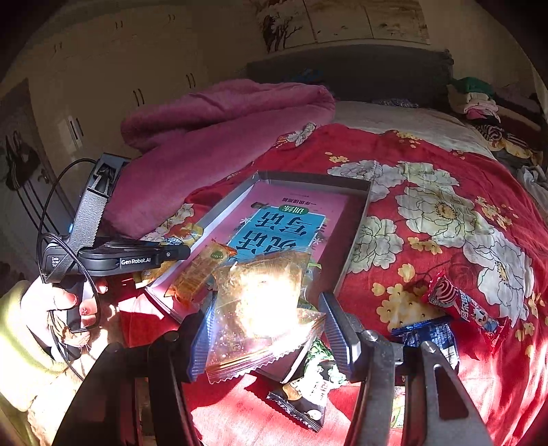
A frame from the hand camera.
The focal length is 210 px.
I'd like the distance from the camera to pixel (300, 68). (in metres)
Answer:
1.602 m.
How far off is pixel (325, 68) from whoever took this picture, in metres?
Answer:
1.473 m.
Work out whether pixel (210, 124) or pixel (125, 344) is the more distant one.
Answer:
Pixel (210, 124).
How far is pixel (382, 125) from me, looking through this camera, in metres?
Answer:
0.709 m.
